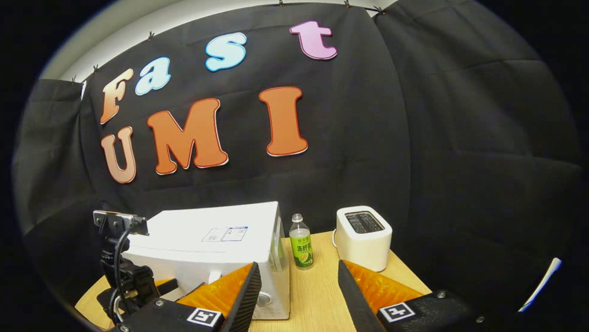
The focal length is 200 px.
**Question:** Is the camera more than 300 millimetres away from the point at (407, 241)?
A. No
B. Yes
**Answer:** B

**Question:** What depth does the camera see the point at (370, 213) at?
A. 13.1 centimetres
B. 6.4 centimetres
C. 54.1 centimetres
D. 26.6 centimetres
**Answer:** C

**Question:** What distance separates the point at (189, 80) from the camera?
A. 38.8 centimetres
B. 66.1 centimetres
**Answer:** B

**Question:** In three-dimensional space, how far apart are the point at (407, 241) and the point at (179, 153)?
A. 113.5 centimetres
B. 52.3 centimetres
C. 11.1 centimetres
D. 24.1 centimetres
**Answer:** A

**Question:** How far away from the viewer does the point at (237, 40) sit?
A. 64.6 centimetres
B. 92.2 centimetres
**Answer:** A

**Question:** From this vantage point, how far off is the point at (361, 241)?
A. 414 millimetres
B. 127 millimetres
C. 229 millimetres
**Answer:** A

